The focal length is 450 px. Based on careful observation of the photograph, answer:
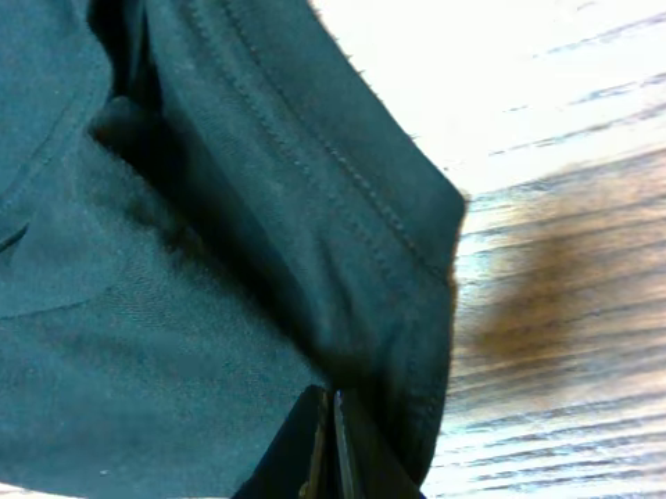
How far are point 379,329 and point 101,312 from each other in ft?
0.271

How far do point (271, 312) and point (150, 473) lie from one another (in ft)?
0.240

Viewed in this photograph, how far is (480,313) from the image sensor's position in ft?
0.364

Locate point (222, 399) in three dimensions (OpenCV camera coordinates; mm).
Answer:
(-32, 43, 128)

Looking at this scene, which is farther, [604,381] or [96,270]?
[96,270]

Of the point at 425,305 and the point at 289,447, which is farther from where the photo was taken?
the point at 425,305

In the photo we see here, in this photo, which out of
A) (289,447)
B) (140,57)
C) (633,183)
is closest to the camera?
(289,447)

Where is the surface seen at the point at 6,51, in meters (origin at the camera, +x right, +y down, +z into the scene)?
(-0.099, -0.060, 0.134)

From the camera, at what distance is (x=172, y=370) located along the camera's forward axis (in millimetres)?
130

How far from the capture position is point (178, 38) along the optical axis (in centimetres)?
11.4

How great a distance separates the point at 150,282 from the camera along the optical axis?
12.5cm

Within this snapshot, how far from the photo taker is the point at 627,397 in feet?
0.339

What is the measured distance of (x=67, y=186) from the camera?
12.9 centimetres

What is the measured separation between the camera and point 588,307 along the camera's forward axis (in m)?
0.104

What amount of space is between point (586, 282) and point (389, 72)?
0.068 meters

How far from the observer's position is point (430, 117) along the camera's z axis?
10.9cm

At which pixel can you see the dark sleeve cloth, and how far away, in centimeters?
(347, 208), 11.4 centimeters

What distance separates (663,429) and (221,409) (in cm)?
11.1
